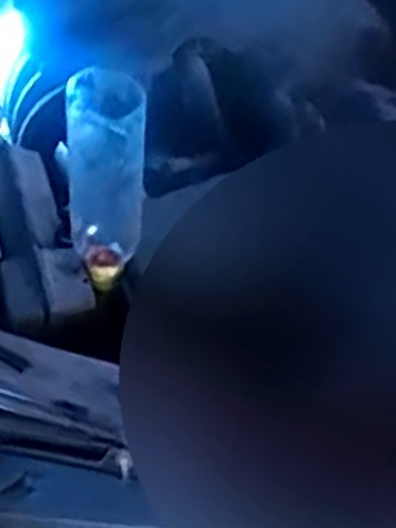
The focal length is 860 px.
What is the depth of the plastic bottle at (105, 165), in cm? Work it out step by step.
Endpoints: (106, 68), (102, 290)
Physical span ≈ 18.7 cm
Span in the image = √((106 − 102)² + (290 − 68)²) = 222 px
Depth = focal length × physical span / span in the image = 860 × 18.7 / 222 = 72.4 cm
